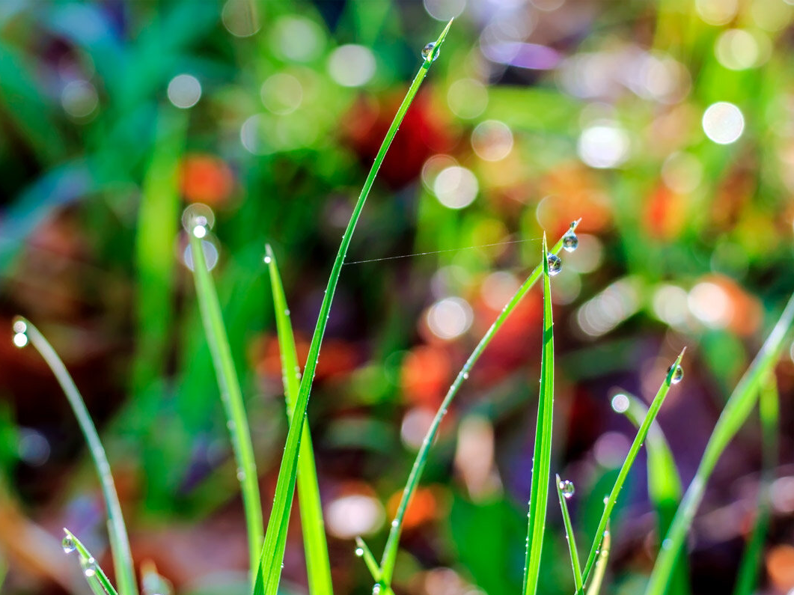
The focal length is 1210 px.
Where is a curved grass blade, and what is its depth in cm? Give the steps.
Pixel: (447, 404)
Edges: (385, 579), (575, 221)
Size in the image = sqrt((575 - 385)**2 + (579 - 221)**2) = 405 px
Actual size ~ 4.4 cm
Distance = focal length * actual size / size in the image = 1210 * 4.4 / 405 = 13.1 cm
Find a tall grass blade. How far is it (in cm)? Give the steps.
Pixel: (227, 393)
Edges: (195, 224), (254, 574)
Size in the image = sqrt((254 - 195)**2 + (574 - 224)**2) = 355 px
Actual size ~ 4.1 cm
Distance = focal length * actual size / size in the image = 1210 * 4.1 / 355 = 14.0 cm
